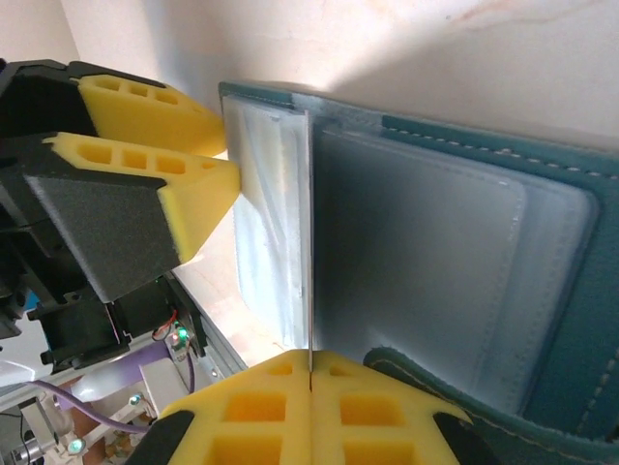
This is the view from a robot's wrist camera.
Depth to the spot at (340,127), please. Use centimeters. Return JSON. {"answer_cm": 10.3}
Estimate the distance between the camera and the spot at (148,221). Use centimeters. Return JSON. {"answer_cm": 12.4}
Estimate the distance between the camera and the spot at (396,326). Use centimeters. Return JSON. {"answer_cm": 10.9}
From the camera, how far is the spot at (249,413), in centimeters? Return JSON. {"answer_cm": 7.2}
